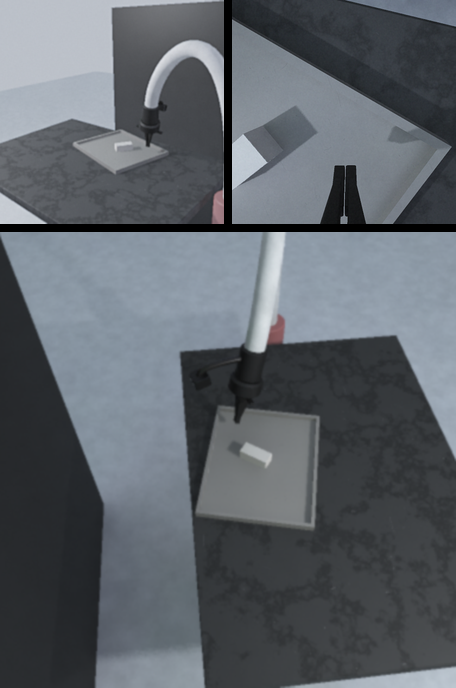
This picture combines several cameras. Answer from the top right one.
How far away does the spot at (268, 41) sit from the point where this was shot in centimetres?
14.3 centimeters
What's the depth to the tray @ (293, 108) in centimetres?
16.2 centimeters
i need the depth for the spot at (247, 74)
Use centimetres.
16.4 centimeters
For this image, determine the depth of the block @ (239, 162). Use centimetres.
15.4 centimeters
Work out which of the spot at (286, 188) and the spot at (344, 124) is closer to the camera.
The spot at (344, 124)
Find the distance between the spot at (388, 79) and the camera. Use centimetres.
14.5 centimeters
